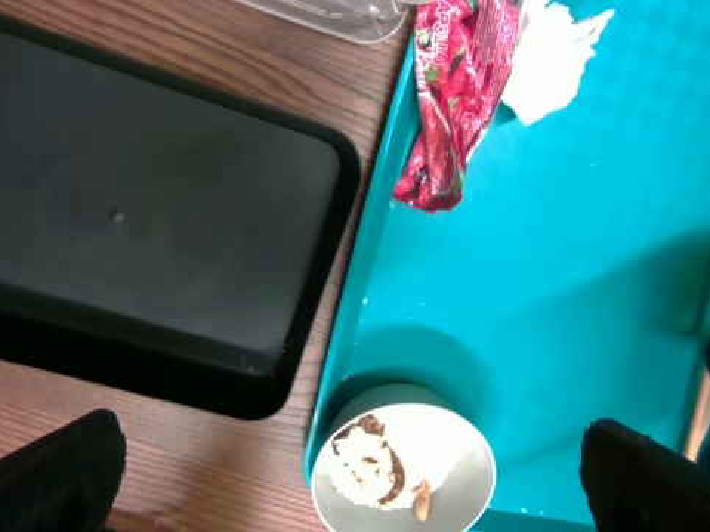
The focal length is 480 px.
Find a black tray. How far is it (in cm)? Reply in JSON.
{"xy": [114, 204], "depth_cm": 29.5}
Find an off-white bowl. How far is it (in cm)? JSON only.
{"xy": [394, 399], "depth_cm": 31.5}
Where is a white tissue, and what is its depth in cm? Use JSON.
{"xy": [558, 39], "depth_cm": 25.1}
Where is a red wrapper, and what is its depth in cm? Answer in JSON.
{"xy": [466, 28], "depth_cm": 25.4}
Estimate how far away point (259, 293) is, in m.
0.318
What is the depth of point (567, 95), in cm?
27.1
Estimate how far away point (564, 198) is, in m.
0.312
